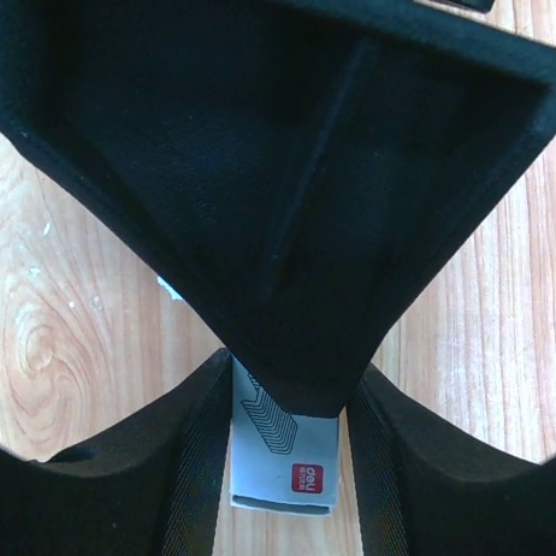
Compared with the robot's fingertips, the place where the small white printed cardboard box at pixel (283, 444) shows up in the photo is lower.
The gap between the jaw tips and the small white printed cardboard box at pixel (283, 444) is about 24 mm.
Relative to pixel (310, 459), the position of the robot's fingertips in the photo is higher.
